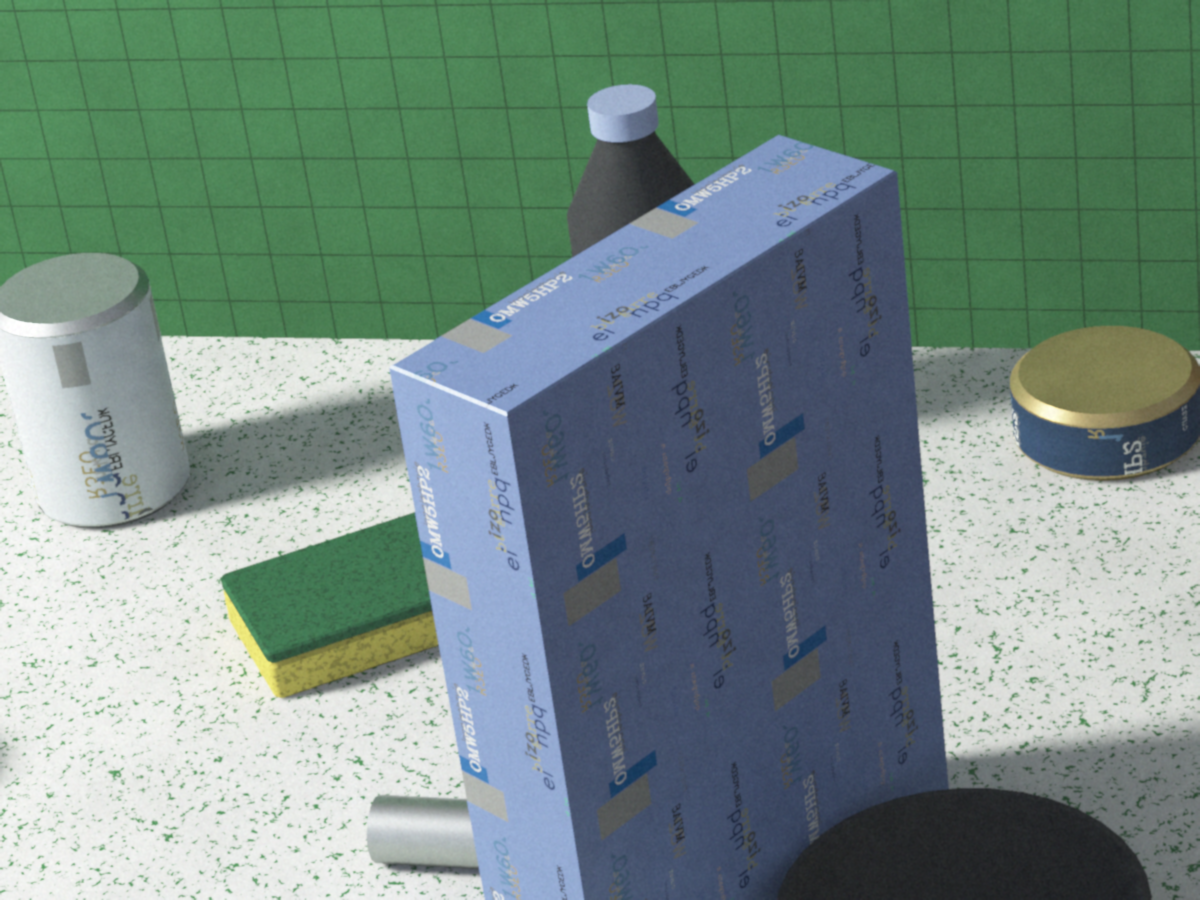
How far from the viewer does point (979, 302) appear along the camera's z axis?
192.3cm

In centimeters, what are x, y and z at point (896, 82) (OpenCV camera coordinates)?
(16.6, -20.6, 185.9)

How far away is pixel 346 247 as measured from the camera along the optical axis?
200.5cm

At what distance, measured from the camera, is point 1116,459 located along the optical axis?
4.808 feet

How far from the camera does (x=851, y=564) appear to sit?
3.901ft

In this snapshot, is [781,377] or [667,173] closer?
[781,377]

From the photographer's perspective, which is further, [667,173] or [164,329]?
[164,329]

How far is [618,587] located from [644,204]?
0.392 metres

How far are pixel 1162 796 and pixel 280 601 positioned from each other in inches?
15.33

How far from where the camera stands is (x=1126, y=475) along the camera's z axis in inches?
57.88

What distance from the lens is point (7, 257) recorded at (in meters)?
2.067

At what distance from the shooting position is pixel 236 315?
2051 millimetres

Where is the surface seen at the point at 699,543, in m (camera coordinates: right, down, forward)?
(0.034, 0.032, 1.122)

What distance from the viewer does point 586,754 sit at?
43.76 inches

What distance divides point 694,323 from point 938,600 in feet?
1.191

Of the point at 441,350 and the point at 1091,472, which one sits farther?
the point at 1091,472

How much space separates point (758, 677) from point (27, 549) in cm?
49.1
